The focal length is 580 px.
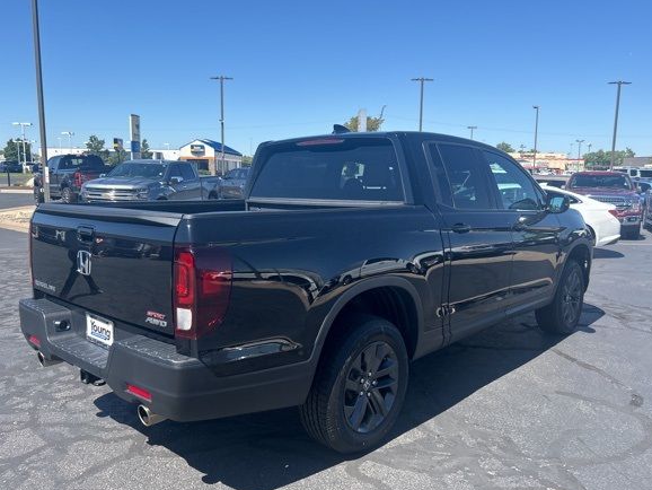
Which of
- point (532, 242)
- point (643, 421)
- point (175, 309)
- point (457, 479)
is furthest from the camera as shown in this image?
point (532, 242)

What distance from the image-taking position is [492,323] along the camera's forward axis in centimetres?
464

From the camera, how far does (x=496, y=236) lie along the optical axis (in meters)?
4.53

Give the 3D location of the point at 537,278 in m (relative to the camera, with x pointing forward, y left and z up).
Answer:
(5.24, -1.90, -0.30)

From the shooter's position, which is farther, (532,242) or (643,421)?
(532,242)

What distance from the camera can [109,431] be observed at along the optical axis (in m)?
3.76

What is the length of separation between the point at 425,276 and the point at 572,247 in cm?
283

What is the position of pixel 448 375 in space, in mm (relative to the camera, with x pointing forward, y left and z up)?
(4880, -1025, -1091)

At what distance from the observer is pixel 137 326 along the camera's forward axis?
299 cm

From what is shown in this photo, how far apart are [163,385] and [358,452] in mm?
1390

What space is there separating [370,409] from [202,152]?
233 ft

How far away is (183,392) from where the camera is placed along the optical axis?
8.67 ft

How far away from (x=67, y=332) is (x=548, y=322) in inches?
179

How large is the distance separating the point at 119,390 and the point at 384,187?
2.22 meters

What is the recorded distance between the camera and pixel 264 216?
2874mm

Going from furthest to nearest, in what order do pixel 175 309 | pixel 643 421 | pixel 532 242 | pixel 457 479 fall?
1. pixel 532 242
2. pixel 643 421
3. pixel 457 479
4. pixel 175 309

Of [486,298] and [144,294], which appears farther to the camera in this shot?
[486,298]

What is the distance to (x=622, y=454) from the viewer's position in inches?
140

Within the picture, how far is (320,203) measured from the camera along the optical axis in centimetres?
442

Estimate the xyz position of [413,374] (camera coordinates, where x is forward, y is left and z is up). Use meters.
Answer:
(4.89, -0.73, -1.08)

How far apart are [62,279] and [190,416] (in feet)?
4.60

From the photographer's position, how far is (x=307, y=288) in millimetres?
2988

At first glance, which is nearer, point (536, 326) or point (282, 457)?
point (282, 457)
